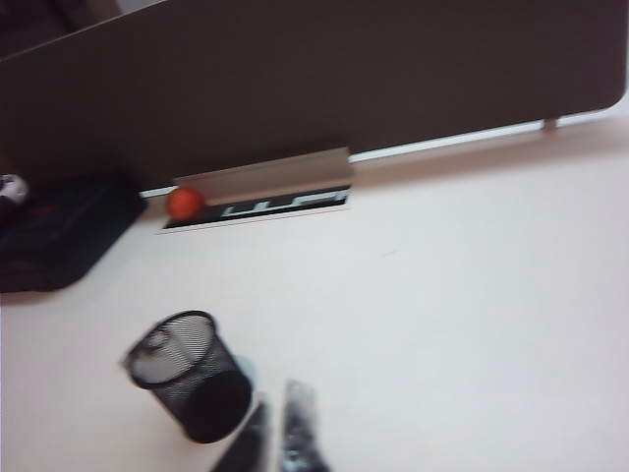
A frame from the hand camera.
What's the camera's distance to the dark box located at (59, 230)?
Around 77.4 cm.
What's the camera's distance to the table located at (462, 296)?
Around 49.2 cm.
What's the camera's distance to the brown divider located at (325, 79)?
Around 72.2 cm.
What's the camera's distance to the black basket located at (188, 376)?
Around 39.8 cm.
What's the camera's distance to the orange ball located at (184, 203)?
Around 83.8 cm.
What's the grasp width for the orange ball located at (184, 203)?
Around 7.2 cm.
